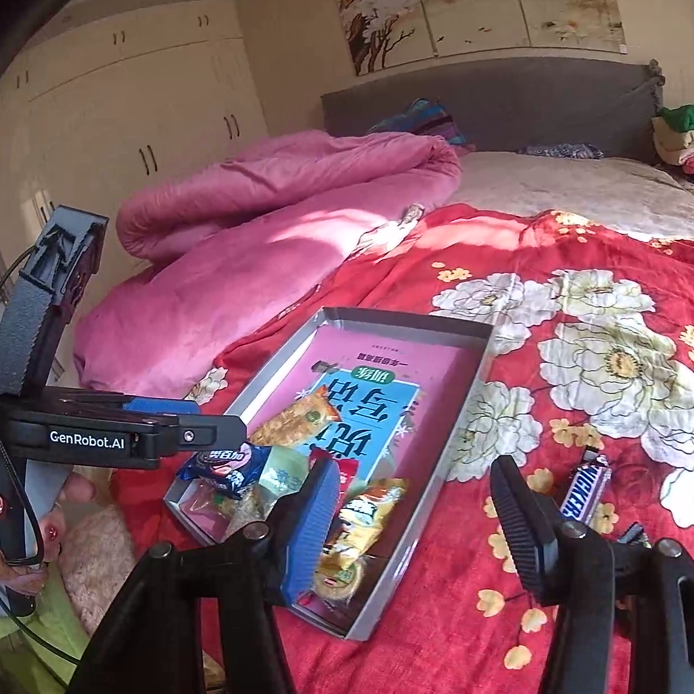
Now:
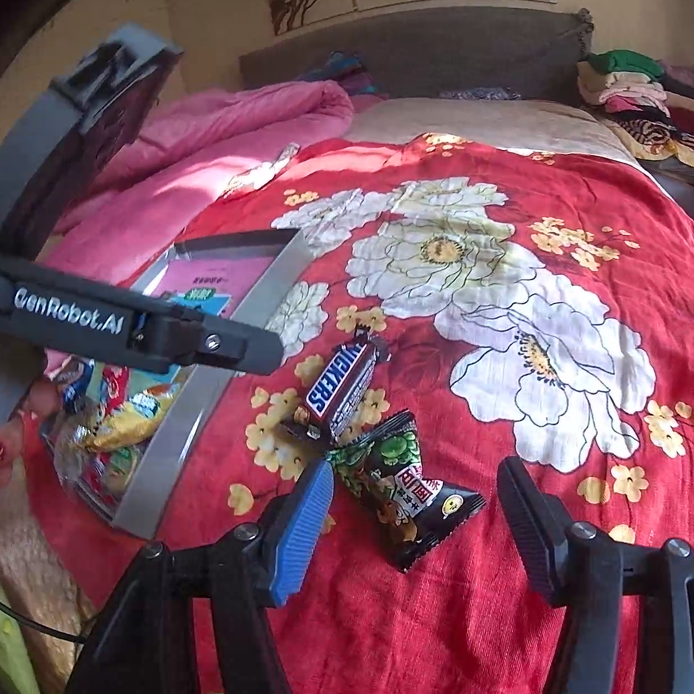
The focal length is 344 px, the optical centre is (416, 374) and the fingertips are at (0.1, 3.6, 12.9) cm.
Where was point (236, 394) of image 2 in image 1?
[459, 501]
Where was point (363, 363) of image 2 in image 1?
[600, 483]
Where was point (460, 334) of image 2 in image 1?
[664, 457]
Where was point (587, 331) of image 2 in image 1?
out of view
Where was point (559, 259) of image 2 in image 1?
out of view
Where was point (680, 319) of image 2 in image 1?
out of view
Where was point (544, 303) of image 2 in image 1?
out of view
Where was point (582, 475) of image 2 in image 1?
out of view
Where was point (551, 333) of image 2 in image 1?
out of view
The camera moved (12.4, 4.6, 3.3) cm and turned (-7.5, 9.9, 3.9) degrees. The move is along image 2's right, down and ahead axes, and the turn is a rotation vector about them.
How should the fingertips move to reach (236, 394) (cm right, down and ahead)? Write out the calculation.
Match in image 1: (459, 501)
Lens distortion: too large to triangulate
Estimated depth ≈ 22.0 cm
Right of the camera ≈ -12.9 cm
Down from the camera ≈ 1.4 cm
Offset = (right, down, depth) − fingertips = (-12.9, 1.4, 22.0) − (0.1, 3.6, 12.9) = (-13.0, -2.2, 9.1) cm
Between the fingers? no
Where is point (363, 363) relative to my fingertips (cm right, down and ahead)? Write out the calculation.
Match in image 1: (600, 483)
Lens distortion: too large to triangulate
Estimated depth ≈ 19.7 cm
Right of the camera = (x − centre x) × depth / focal length = (363 − 416) × 19.7 / 344 = -3.0 cm
Down from the camera = (y − centre y) × depth / focal length = (363 − 374) × 19.7 / 344 = -0.6 cm
Offset = (right, down, depth) − fingertips = (-3.0, -0.6, 19.7) − (0.1, 3.6, 12.9) = (-3.1, -4.2, 6.8) cm
Between the fingers? no
